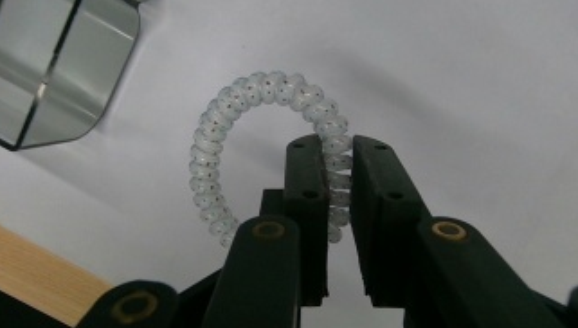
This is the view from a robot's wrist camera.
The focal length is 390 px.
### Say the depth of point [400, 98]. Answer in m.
0.16

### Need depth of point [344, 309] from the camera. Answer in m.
0.18

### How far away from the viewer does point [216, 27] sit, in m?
0.16

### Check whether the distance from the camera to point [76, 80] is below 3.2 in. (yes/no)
No.

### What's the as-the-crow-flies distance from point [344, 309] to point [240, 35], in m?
0.13

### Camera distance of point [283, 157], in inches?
7

